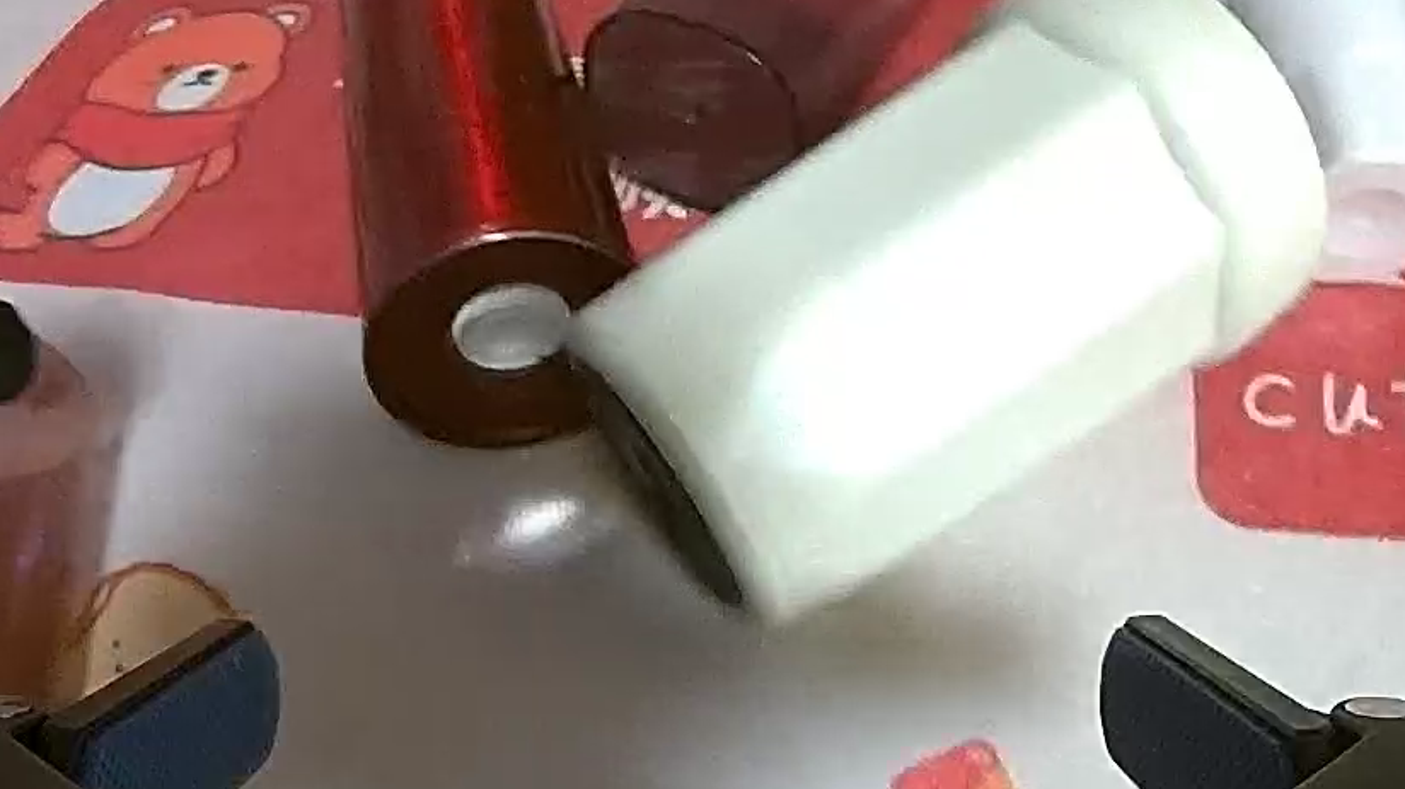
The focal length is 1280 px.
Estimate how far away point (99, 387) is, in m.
0.305
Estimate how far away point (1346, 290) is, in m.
0.276
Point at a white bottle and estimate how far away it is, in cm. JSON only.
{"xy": [1095, 203], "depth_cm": 20.7}
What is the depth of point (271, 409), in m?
0.292
